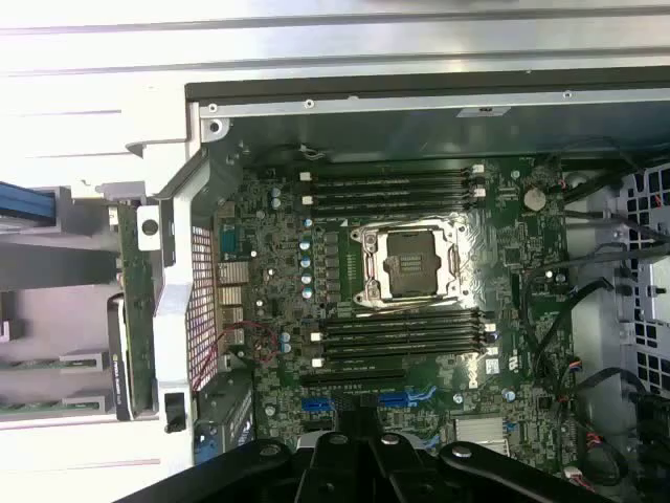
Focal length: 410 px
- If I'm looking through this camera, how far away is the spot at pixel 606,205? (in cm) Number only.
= 38.7
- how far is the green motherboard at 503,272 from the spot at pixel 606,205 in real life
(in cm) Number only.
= 12.7
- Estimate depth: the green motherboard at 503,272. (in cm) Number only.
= 36.5
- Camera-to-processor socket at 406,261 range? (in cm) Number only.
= 36.0
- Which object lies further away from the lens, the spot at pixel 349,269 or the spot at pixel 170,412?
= spot at pixel 349,269
